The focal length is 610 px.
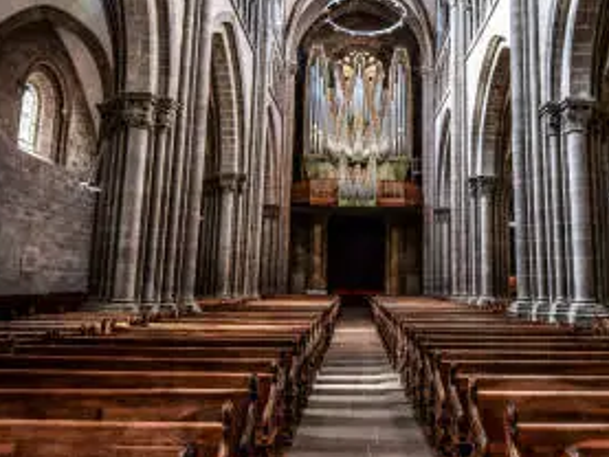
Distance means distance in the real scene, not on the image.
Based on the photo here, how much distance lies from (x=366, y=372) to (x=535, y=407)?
6553 mm

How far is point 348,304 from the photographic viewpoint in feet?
96.4

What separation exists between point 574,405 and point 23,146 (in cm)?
1737

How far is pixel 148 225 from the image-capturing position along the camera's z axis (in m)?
11.1

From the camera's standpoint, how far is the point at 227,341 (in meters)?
6.07

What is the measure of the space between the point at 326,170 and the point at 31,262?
1371 cm

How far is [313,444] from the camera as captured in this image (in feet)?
17.9

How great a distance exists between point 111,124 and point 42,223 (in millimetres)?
8070

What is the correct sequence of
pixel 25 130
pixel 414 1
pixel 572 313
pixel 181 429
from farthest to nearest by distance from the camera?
1. pixel 414 1
2. pixel 25 130
3. pixel 572 313
4. pixel 181 429

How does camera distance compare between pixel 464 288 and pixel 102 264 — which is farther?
pixel 464 288

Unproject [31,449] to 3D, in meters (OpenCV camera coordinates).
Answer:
(-1.03, 0.84, 2.50)

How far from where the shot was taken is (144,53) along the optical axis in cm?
1110

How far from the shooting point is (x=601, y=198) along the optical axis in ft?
35.2

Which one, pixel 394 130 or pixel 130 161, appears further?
pixel 394 130

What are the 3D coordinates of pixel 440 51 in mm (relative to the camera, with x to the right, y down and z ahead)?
(5886, -7575, 25076)

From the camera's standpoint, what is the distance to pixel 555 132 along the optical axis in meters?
10.9

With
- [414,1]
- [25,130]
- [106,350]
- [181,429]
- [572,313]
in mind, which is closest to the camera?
[181,429]

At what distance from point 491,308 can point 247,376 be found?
12.4m

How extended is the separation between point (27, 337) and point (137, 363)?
292 centimetres

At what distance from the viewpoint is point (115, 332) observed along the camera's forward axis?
25.5 ft

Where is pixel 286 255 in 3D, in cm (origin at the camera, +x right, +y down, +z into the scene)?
(-64, 115, 2679)

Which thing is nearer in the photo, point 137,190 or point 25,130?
point 137,190

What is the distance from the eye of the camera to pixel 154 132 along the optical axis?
11.2m
